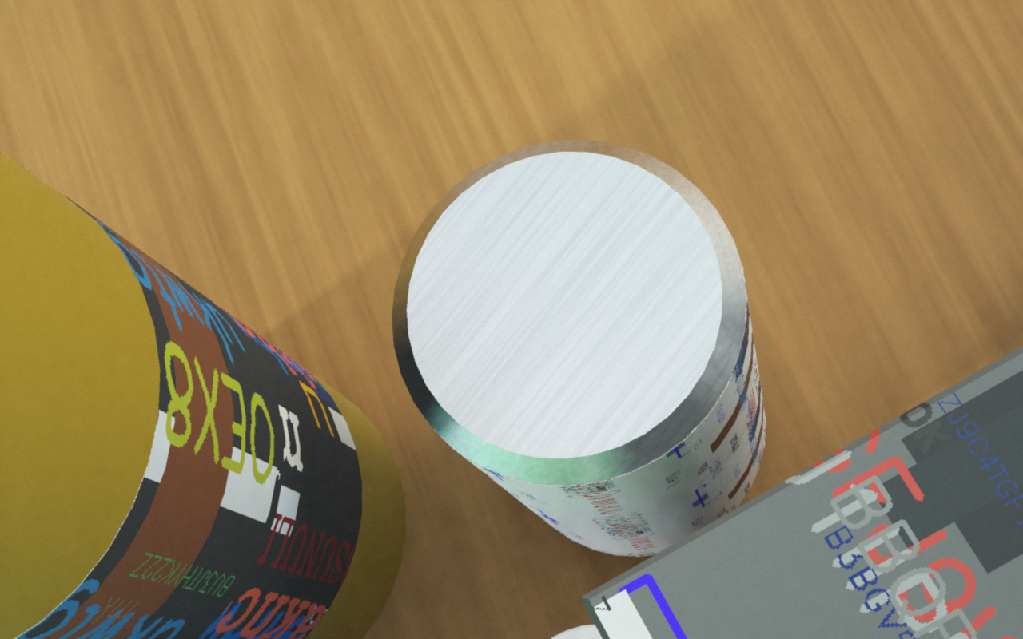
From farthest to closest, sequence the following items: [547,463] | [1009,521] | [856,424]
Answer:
[856,424] → [547,463] → [1009,521]

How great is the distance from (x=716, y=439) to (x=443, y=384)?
0.182 feet

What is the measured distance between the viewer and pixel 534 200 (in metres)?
0.275

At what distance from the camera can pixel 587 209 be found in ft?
0.892

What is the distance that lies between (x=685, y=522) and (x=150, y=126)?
0.205m

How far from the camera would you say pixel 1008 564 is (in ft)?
0.496

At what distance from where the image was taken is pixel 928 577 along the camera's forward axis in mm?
152

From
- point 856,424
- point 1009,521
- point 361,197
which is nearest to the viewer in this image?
point 1009,521

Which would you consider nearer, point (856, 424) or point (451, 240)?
point (451, 240)

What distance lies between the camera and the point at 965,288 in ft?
1.237

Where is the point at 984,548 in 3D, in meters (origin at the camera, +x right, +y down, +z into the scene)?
(0.049, 0.024, 0.152)

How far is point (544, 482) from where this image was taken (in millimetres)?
264

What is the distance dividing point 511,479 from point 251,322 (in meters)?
0.165

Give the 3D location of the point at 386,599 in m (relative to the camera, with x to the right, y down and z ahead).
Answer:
(-0.032, 0.073, 0.383)

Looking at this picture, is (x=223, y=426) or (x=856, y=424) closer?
(x=223, y=426)

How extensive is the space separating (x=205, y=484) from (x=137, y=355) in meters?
0.036

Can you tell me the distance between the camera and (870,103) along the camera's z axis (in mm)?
395

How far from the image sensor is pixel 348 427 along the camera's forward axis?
1.170 feet

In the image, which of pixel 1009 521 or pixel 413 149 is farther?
pixel 413 149

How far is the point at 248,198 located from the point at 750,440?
6.71 inches

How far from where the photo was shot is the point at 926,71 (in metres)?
0.394

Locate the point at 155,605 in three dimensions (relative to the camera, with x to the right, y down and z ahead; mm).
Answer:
(-64, 51, 265)

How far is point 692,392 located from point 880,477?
0.104 metres
